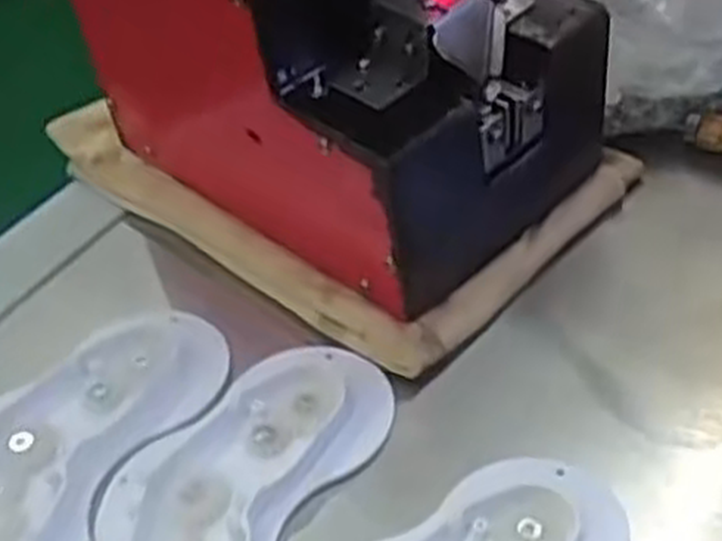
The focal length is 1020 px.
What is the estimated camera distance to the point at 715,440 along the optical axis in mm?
528

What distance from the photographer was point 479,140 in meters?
0.375

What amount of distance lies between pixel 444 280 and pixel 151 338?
0.382ft

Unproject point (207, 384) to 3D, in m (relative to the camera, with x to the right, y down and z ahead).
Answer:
(-0.057, 0.043, 0.393)

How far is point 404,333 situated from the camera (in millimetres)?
384

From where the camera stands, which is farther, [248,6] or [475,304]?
[475,304]

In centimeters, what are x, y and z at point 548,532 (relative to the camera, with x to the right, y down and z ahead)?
(5.9, 8.3, 31.6)

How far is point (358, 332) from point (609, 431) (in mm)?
216

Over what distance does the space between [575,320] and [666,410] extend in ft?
0.232

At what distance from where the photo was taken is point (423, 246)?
1.225 feet

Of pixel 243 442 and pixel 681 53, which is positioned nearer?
pixel 243 442

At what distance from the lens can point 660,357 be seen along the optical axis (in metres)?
0.528

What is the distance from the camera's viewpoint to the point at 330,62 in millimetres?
381

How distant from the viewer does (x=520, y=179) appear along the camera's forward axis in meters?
0.406

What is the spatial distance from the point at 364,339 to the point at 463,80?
102 mm

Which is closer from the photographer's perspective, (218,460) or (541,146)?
(218,460)

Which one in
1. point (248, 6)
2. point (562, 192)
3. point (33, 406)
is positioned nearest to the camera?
point (248, 6)

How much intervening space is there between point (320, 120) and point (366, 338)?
0.082 metres

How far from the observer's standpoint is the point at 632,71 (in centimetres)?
44.1

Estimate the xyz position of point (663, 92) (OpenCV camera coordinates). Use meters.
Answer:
(0.136, -0.080, 0.453)

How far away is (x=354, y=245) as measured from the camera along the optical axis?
41.3 centimetres

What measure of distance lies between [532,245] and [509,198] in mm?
25

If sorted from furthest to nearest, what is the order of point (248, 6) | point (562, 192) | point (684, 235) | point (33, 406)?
point (684, 235) → point (562, 192) → point (33, 406) → point (248, 6)
